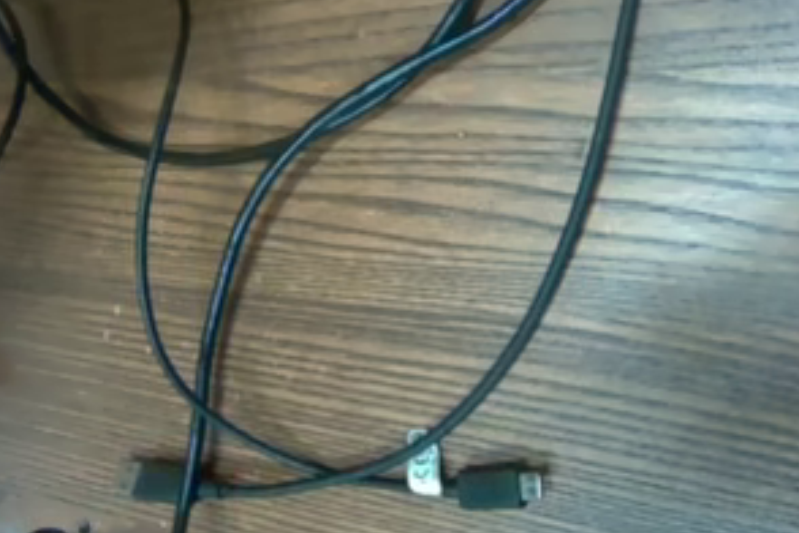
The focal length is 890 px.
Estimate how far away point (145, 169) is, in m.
0.312
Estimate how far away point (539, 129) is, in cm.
25.7
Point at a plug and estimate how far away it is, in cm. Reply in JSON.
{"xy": [495, 488], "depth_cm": 26.3}
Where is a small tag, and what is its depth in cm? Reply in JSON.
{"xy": [425, 466], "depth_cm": 27.7}
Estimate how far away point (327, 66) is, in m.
0.284
